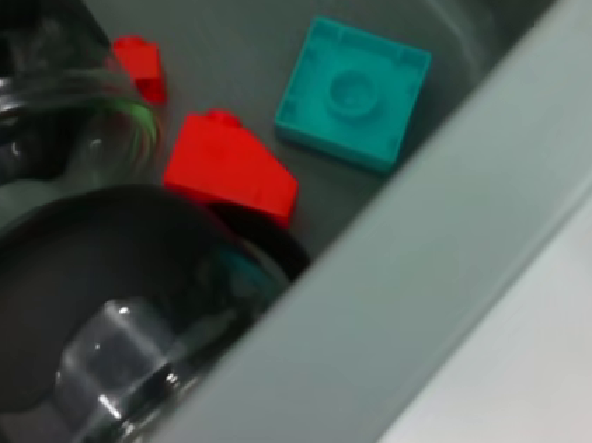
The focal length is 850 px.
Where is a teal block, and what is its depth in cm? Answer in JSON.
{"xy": [355, 93], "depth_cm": 22.1}
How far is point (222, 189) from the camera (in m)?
0.203
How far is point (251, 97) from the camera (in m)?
0.227
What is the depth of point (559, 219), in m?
0.060
